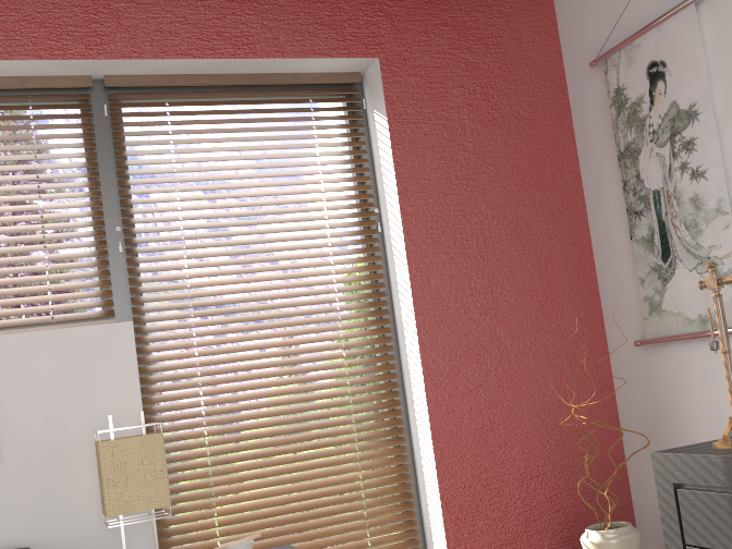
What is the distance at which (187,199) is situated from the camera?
352cm

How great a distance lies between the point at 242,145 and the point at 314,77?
0.38 m

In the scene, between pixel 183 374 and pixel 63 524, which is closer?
pixel 63 524

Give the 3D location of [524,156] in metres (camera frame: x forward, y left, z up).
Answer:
(3.78, -0.63, 0.47)

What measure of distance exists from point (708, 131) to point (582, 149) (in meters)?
0.79

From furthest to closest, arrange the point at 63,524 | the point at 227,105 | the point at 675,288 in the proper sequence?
the point at 227,105 → the point at 675,288 → the point at 63,524

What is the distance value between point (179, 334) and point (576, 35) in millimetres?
1921

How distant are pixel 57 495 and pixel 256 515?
734mm

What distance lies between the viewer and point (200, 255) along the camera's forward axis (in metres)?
3.51

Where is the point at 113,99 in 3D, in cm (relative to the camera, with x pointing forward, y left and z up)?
(354, 90, 63)

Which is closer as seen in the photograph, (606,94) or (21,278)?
(21,278)

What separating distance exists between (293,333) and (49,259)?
2.88 feet

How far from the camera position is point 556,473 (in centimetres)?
363

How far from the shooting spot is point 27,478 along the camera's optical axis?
2968mm

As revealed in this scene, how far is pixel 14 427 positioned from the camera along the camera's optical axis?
9.77 ft

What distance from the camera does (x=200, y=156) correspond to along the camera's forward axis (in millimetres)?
3626

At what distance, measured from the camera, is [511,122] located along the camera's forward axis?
3787mm

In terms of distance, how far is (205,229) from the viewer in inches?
141

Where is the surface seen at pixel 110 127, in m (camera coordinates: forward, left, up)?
(3.51, 0.91, 0.52)

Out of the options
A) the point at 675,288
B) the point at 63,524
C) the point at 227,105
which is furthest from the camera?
the point at 227,105

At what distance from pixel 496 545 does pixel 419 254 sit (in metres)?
1.10

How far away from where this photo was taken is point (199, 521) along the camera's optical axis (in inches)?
135

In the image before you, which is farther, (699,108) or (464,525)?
(464,525)
